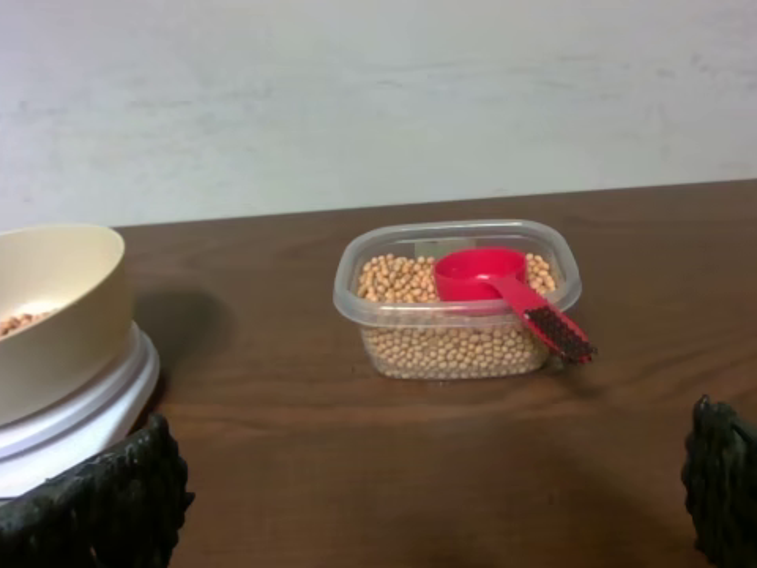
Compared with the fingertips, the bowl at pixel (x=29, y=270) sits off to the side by 291 mm to the left.
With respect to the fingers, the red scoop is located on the right.
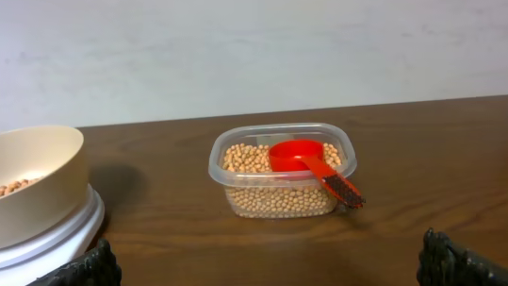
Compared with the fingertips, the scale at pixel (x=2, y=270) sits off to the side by 245 mm to the left.
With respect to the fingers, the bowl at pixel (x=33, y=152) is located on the left.
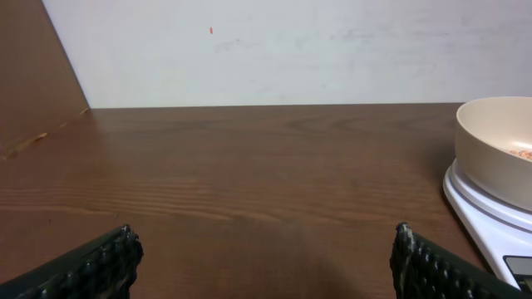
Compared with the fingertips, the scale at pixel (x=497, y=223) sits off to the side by 231 mm to the right.
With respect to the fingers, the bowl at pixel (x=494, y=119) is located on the right.
